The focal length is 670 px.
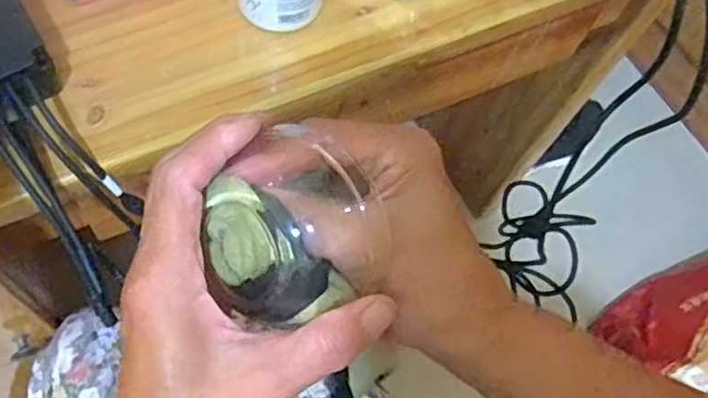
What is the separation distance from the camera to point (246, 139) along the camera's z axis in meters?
0.27

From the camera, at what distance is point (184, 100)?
1.432 ft

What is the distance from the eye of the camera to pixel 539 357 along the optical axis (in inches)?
11.78

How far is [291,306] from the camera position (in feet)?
0.87

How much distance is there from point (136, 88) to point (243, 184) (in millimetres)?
212

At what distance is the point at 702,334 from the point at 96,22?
94.6cm

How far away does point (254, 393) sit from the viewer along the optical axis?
0.25m

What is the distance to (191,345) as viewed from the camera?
0.24 meters

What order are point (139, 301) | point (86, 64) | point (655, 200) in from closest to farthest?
point (139, 301), point (86, 64), point (655, 200)

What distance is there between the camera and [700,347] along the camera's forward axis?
1.04 metres

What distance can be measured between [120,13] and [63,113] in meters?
0.09

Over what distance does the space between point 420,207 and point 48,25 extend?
12.48 inches

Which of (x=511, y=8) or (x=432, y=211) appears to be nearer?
(x=432, y=211)

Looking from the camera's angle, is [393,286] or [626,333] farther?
[626,333]

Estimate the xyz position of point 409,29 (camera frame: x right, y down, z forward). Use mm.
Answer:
(38, -122, 480)

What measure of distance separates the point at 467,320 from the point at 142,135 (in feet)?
0.81

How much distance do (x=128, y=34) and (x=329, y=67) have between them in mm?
144

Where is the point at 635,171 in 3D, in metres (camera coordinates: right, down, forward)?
(0.517, -0.055, 1.339)

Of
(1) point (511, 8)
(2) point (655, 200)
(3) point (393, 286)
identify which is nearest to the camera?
(3) point (393, 286)

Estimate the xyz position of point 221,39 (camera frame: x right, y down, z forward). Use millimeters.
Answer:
(-94, -113, 458)

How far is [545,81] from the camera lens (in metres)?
0.87

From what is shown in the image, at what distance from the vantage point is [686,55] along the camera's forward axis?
1.22 m

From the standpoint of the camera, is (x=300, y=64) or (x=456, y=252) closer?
(x=456, y=252)
